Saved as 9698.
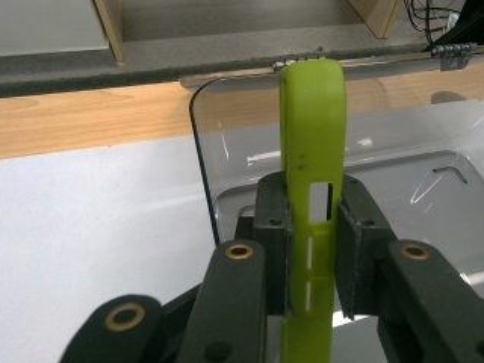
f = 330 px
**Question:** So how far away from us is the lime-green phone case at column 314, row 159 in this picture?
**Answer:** around 3.4 in

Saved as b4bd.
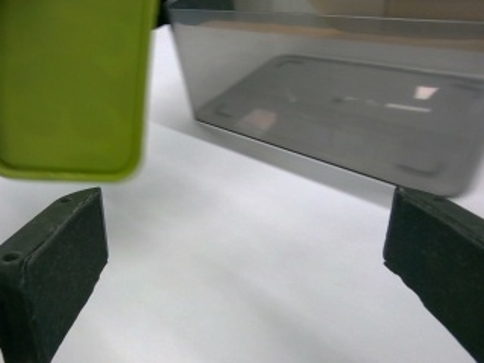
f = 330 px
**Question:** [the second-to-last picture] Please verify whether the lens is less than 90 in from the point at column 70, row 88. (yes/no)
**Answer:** yes

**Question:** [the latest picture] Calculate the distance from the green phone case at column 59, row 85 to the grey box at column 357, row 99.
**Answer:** around 6.2 in

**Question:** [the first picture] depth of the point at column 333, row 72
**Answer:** around 3.3 in

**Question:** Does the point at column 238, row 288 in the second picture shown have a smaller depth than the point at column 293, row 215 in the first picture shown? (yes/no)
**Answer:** no

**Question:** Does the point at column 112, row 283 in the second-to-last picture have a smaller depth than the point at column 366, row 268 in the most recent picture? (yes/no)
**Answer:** no

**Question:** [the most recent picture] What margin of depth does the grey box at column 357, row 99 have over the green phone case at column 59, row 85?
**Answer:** around 1.8 in

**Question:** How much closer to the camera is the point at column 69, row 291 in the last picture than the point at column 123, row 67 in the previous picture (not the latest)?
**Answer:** 50.3 in

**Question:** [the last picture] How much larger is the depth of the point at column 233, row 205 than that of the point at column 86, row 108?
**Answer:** around 2.6 in

